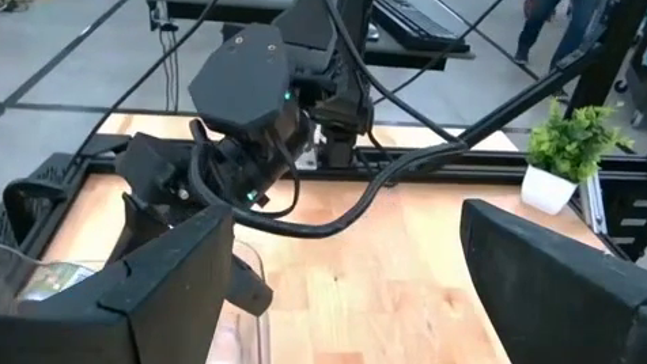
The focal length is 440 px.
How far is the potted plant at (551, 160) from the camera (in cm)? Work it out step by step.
Physical size ~ 16.2 cm
Edge pixels: (520, 190), (608, 107)
Size in pixels = sqrt((608 - 520)**2 + (190 - 107)**2) = 121 px
Distance = focal length * physical size / size in pixels = 440 * 16.2 / 121 = 58.9 cm
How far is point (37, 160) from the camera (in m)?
2.007
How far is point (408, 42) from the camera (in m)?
1.026
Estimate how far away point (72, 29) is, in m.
3.456
